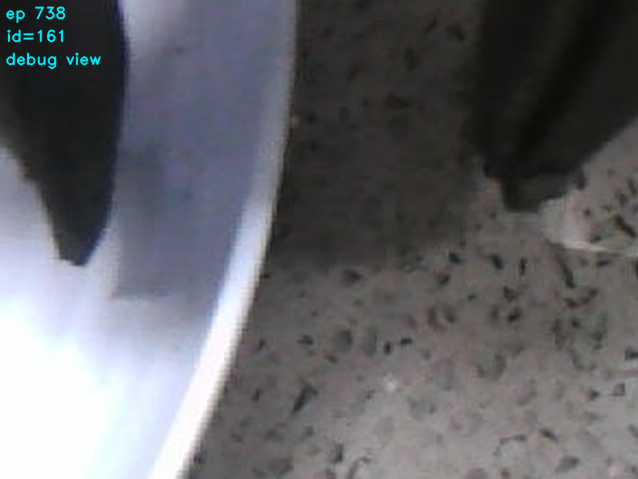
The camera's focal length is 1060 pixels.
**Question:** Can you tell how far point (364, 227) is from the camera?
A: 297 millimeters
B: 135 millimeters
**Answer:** B: 135 millimeters

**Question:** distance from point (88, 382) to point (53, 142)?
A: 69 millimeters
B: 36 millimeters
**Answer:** B: 36 millimeters

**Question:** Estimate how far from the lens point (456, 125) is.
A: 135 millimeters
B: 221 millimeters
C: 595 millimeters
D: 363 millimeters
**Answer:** A: 135 millimeters

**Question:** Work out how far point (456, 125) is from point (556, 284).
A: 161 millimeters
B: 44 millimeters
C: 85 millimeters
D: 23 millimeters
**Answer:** D: 23 millimeters

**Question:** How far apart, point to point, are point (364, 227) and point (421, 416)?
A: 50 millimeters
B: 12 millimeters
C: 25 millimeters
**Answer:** C: 25 millimeters

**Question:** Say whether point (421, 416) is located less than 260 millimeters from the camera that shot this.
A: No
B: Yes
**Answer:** B: Yes

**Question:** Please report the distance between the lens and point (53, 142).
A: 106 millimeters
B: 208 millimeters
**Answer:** A: 106 millimeters

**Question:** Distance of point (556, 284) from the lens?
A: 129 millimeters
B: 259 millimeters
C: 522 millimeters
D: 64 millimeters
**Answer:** A: 129 millimeters

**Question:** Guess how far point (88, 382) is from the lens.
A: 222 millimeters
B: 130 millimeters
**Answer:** B: 130 millimeters

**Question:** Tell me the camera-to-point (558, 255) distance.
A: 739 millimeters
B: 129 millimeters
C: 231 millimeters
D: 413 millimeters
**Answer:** B: 129 millimeters

